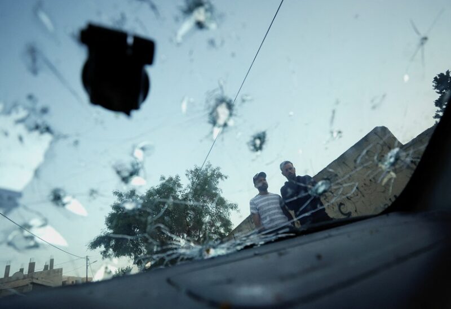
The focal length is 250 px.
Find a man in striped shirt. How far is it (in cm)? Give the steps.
Location: (266, 206)
Opposite edges: (257, 174), (272, 227)
Apparent size = √((272 − 257)² + (227 − 174)²) = 55 px
Actual size ≈ 70.0 cm
Depth = focal length × actual size ÷ apparent size = 250 × 70.0 ÷ 55 = 318.2 cm
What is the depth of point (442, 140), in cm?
185.8
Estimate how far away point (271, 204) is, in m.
3.10
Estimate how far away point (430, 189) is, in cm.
195.7
